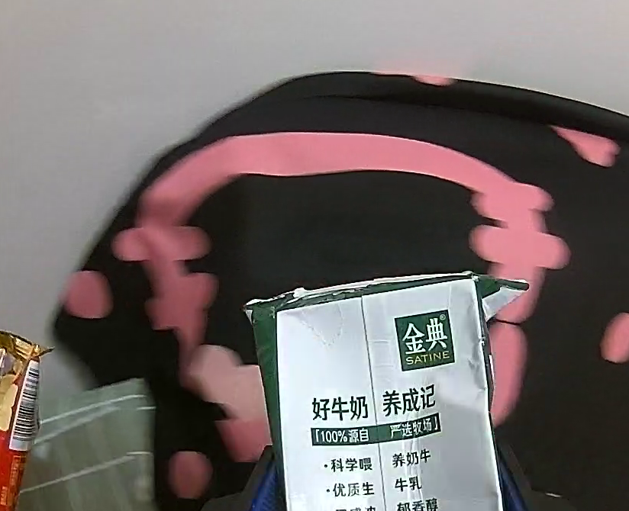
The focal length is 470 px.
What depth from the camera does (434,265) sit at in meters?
0.284

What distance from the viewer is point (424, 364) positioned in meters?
0.107

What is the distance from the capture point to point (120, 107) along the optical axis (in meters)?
0.316

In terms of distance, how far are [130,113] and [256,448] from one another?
0.818 ft

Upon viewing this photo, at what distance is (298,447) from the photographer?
0.103 m

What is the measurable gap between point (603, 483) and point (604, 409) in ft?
0.343

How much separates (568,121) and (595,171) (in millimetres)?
51

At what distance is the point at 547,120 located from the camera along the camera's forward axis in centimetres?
35.9

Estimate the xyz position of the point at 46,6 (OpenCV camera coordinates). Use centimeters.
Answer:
(-20.0, -19.0, 27.0)

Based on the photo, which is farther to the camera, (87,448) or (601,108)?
(601,108)

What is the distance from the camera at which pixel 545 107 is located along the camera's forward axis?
1.156ft

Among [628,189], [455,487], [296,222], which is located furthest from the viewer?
[628,189]

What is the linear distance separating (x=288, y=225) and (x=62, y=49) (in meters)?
0.220

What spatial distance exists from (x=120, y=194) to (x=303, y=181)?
0.487 feet

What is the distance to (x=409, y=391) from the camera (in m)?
0.105

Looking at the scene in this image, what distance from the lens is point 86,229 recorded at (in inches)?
13.38

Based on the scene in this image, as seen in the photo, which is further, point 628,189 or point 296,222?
point 628,189

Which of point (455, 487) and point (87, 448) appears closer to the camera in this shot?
point (455, 487)

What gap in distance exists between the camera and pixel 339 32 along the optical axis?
333 millimetres

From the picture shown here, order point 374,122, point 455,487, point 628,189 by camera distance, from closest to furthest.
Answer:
point 455,487 → point 374,122 → point 628,189

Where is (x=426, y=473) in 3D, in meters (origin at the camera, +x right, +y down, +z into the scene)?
(0.024, 0.047, 0.093)

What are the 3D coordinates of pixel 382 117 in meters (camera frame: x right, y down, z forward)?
(0.045, -0.097, 0.319)

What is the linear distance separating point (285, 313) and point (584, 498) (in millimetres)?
406
